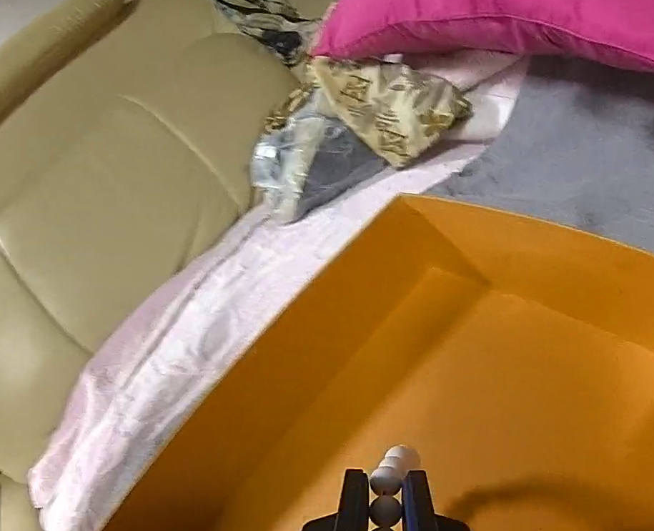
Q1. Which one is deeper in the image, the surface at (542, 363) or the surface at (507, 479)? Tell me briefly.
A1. The surface at (542, 363), by depth.

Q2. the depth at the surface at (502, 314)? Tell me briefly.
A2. 226 mm.

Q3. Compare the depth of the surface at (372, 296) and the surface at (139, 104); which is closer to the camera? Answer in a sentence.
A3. The surface at (372, 296) is closest.

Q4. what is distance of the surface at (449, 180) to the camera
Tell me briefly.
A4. Looks like 349 mm.

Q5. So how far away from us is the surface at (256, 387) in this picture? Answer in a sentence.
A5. Its depth is about 226 mm.

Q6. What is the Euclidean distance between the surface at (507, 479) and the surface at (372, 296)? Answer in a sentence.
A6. I get 131 mm.

